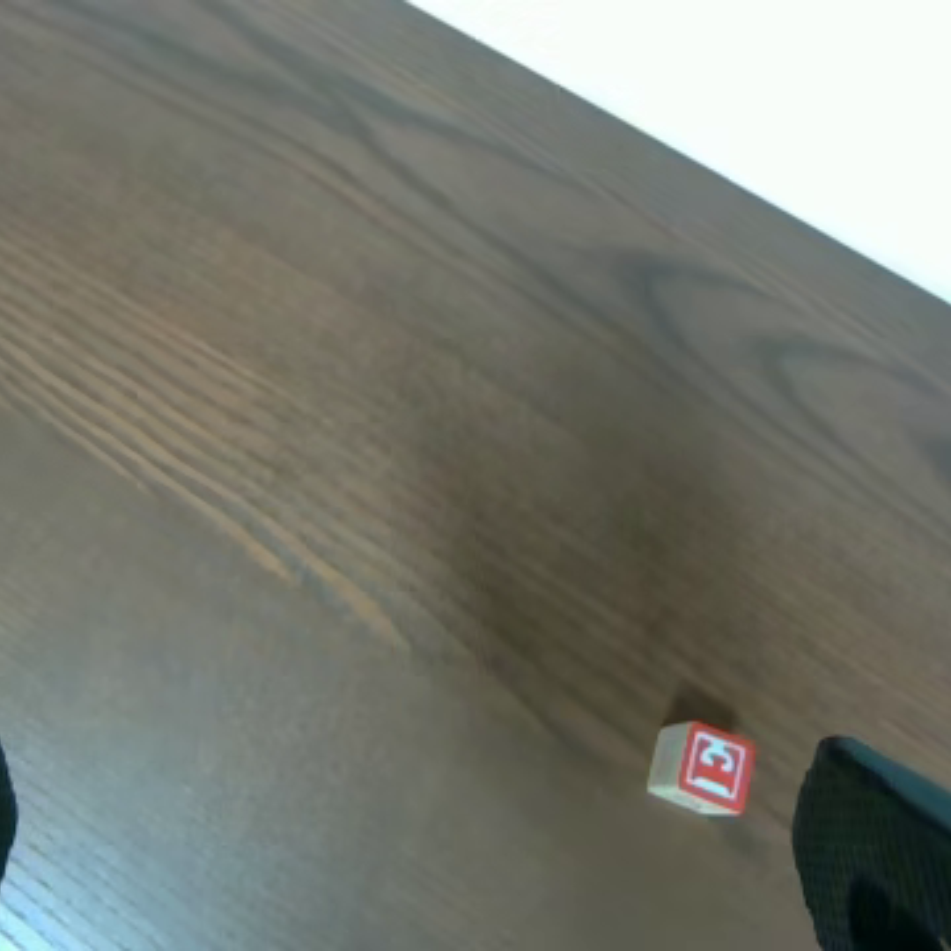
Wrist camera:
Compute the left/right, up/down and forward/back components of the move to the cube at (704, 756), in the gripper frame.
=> In the gripper's own frame, the offset from the fingertips to the cube at (704, 756) is 0.129 metres to the right, 0.190 metres down and 0.199 metres forward.
